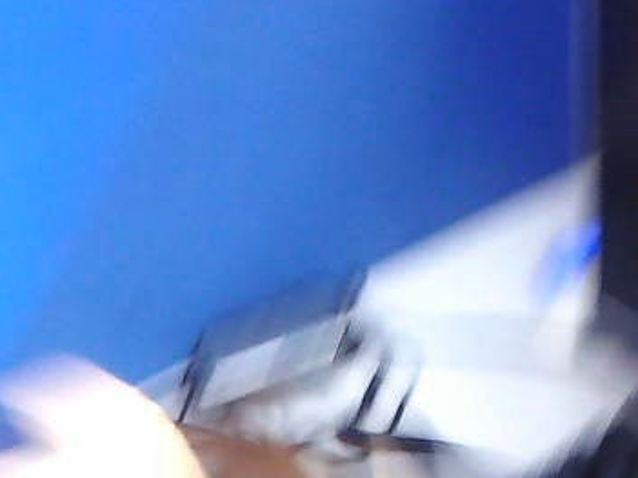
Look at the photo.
Which one is closer to the lens, point (x=204, y=82) or point (x=480, y=119), in this image? point (x=204, y=82)
whats closer to the camera point (x=502, y=248) or point (x=549, y=429) point (x=549, y=429)
I need to know which is nearer the camera, point (x=346, y=80) or point (x=513, y=228). point (x=346, y=80)
Where along the depth axis is point (x=282, y=104), counting from the camera in cm? 56.8 centimeters
What's the 3D distance point (x=346, y=80) to point (x=204, y=82) in cm? 10.7 centimeters
